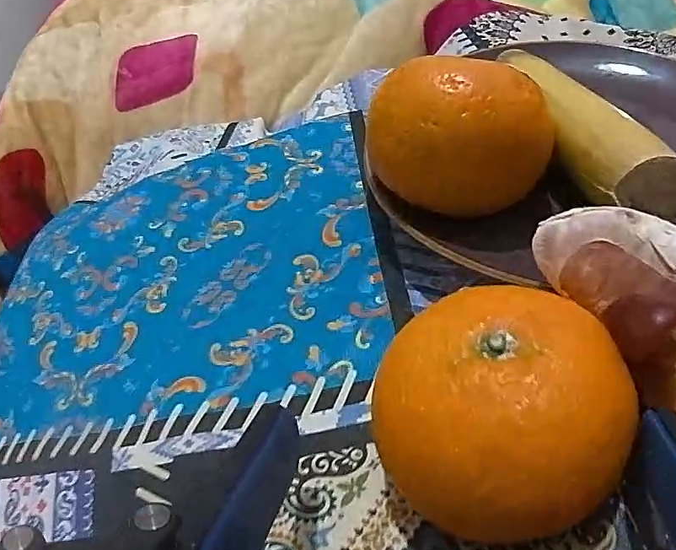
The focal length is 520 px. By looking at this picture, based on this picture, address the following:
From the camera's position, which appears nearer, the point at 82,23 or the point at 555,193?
the point at 555,193

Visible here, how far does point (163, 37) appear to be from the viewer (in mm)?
488

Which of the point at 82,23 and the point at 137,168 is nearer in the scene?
the point at 137,168

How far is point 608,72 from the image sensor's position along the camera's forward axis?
0.24 metres

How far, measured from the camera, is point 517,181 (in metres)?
0.16

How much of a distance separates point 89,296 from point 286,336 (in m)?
0.11

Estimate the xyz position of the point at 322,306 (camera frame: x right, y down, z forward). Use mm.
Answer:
(-6, 11, 183)

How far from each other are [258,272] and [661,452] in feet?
0.51

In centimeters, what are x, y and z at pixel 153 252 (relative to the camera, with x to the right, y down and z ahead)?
(-8.5, -1.0, 22.6)

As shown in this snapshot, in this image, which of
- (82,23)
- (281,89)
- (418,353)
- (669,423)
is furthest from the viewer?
(82,23)

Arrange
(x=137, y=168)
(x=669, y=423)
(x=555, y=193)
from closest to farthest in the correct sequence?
(x=669, y=423), (x=555, y=193), (x=137, y=168)

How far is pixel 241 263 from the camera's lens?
20.8 centimetres

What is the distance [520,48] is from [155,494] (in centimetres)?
27.2

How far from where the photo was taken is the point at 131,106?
18.09 inches

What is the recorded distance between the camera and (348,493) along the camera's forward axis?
13.3cm

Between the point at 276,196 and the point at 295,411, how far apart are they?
10.8cm

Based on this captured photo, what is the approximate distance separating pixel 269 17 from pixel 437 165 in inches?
15.32

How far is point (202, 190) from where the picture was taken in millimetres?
245

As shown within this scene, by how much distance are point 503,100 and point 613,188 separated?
46 millimetres

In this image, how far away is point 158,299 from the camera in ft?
0.68

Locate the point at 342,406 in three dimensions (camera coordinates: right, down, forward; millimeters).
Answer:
(0, 39, 153)

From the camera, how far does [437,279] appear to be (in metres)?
0.18

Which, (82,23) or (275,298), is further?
(82,23)
